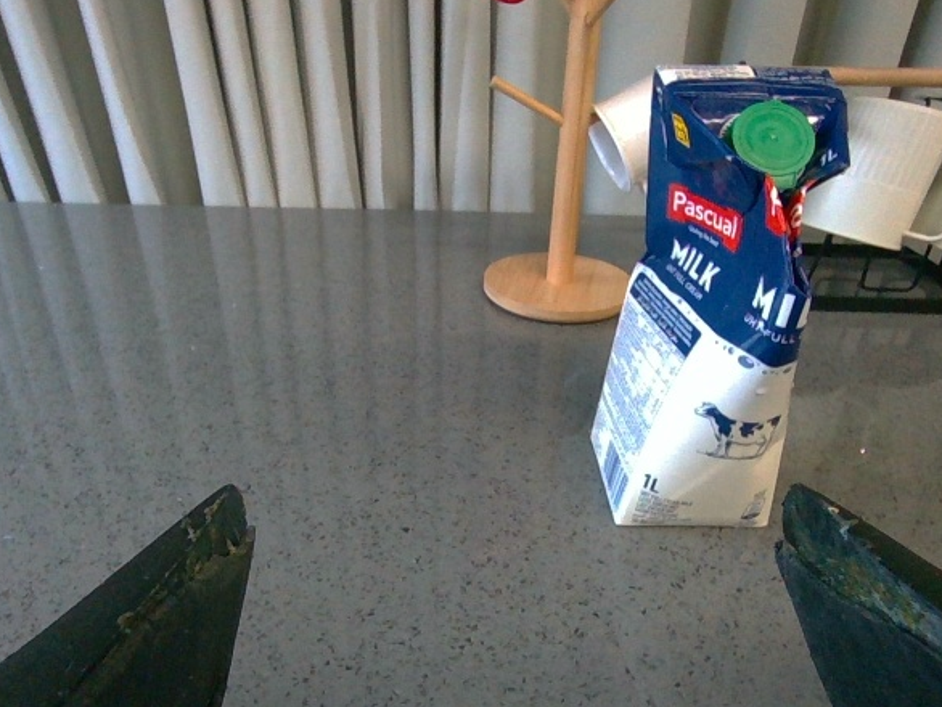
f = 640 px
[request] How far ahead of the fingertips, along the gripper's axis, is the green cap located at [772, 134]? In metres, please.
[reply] 0.162 metres
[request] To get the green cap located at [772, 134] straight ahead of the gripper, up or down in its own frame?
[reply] up
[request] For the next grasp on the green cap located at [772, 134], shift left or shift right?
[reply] right
